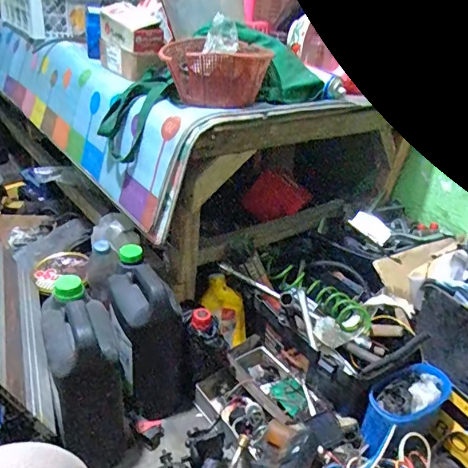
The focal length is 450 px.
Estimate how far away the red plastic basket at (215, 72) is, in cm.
86.4
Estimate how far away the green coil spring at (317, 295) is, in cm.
104.3
